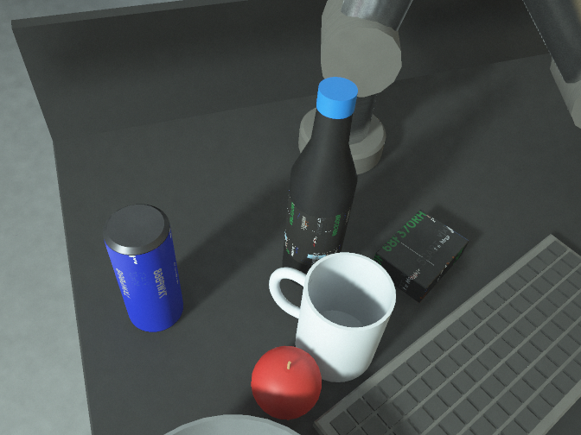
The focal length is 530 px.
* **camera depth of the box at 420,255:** 22 inches
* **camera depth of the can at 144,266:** 17 inches
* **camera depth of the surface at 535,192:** 27 inches
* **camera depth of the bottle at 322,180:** 17 inches
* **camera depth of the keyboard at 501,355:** 20 inches
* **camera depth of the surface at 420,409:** 18 inches
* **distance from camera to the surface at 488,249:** 24 inches
